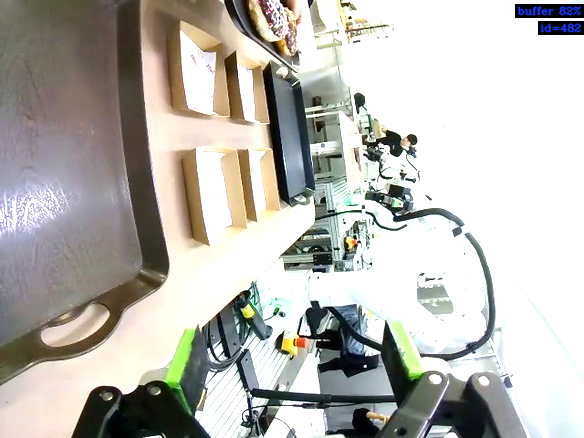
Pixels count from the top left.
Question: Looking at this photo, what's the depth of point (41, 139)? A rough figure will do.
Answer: Around 23 centimetres.

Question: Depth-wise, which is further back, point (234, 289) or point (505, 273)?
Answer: Point (505, 273), it's more distant.

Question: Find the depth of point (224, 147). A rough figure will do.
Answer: Close to 55 centimetres.

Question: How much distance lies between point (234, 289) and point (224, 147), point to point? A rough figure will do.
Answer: 25 centimetres or so.

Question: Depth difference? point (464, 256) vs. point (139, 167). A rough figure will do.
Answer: That's about 50 centimetres.

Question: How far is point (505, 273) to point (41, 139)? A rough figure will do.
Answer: Roughly 441 centimetres in a straight line.

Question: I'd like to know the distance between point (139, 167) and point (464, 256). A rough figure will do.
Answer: Just about 85 centimetres.

